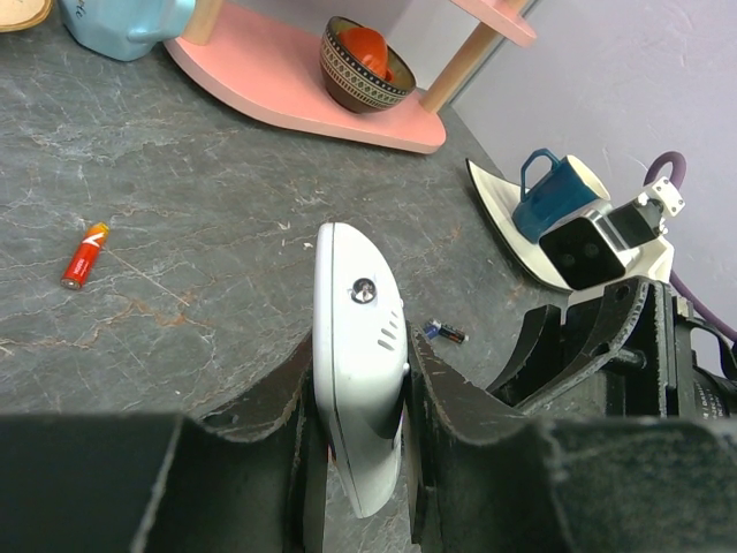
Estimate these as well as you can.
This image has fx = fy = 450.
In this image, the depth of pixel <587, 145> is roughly 72 centimeters.
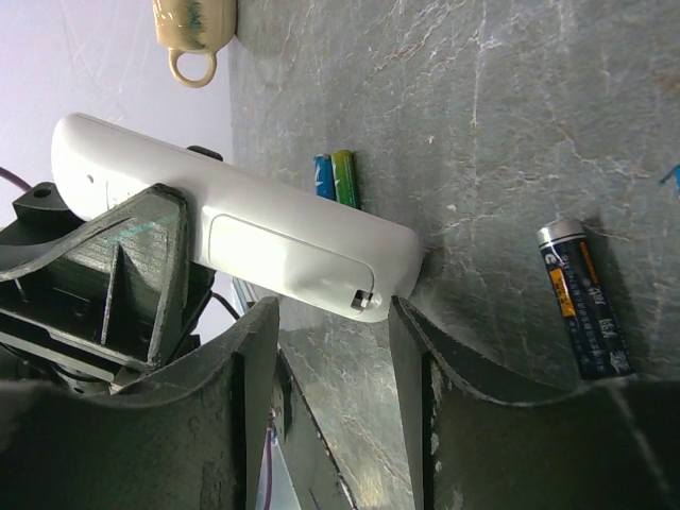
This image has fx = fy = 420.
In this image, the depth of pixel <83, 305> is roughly 18 centimeters.
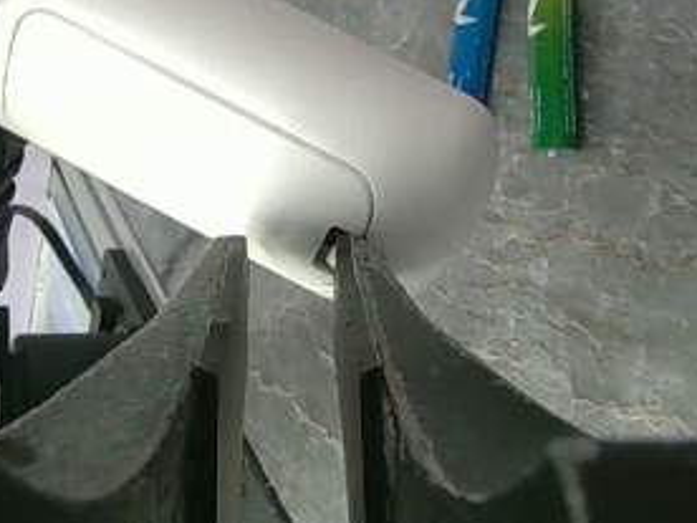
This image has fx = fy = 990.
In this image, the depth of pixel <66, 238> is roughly 67 centimeters.
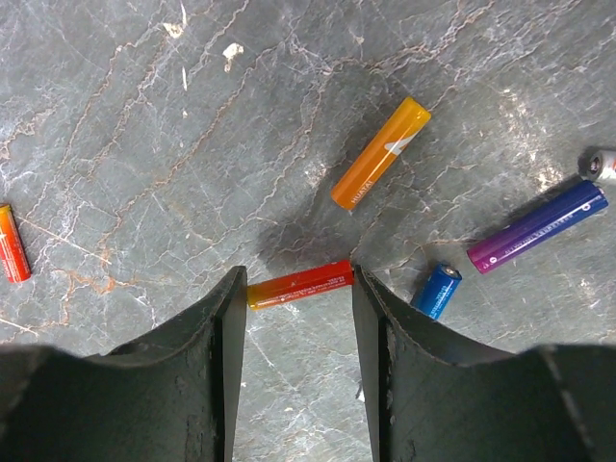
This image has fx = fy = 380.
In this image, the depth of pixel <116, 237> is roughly 18 centimeters.
